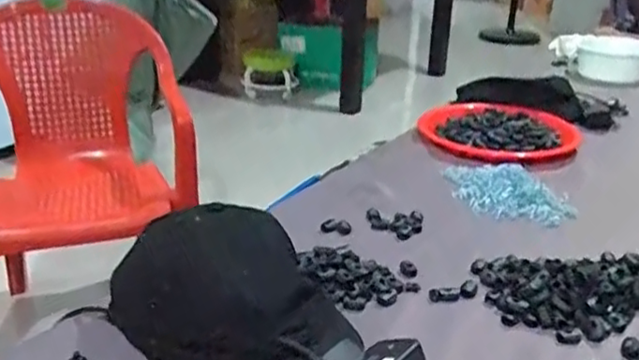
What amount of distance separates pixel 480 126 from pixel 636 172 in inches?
10.14

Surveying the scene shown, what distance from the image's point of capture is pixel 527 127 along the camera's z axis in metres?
1.100

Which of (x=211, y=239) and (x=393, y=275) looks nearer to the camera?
(x=211, y=239)

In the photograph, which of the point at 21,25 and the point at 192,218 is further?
the point at 21,25

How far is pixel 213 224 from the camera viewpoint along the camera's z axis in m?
0.566

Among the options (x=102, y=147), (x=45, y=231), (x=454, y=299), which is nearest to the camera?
(x=454, y=299)

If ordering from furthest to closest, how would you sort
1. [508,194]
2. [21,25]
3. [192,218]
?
1. [21,25]
2. [508,194]
3. [192,218]

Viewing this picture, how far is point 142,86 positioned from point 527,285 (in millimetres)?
2011

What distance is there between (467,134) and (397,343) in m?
0.621

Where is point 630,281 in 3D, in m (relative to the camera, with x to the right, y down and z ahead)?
(0.319, 0.105, 0.663)

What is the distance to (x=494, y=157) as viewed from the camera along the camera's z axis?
1034 mm

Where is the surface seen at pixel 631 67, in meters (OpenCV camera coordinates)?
(0.769, -0.279, 1.590)

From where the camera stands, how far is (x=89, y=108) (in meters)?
1.633

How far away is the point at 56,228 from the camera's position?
51.13 inches

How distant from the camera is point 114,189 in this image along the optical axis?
146.3 centimetres

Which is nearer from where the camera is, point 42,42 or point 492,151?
point 492,151

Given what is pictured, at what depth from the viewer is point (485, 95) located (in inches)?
50.32

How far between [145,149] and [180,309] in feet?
6.877

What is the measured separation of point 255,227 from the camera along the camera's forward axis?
57.9cm

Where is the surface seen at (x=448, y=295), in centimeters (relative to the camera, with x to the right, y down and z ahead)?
(13.2, 11.8, 65.9)

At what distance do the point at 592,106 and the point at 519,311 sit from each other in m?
0.728

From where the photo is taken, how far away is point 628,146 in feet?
3.628

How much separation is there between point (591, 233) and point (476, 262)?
0.206 metres
